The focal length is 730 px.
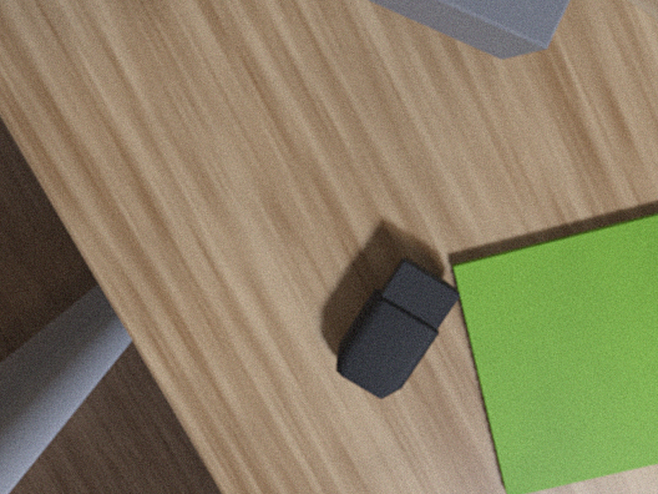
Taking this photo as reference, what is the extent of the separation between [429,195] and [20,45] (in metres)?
0.127

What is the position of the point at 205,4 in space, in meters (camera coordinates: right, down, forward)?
(-0.035, -0.069, 0.206)

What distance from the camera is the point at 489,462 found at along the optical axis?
0.767 ft

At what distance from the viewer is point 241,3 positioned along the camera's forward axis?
206 millimetres

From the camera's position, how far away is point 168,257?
0.722ft

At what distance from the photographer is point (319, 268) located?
22.1 cm

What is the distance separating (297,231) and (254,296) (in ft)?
0.079

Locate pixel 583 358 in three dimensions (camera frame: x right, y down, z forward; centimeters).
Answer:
(7.7, 3.4, 22.3)

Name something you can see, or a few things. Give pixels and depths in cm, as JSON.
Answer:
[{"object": "tile", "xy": [607, 348], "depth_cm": 22.3}, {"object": "plug", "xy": [395, 329], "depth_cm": 21.2}]

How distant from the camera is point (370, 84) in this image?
210mm

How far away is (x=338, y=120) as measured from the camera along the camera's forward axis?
212 mm

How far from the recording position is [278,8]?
0.676 feet

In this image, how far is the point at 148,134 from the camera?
21.3 cm

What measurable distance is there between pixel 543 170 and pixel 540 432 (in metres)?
0.081

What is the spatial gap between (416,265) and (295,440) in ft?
0.227
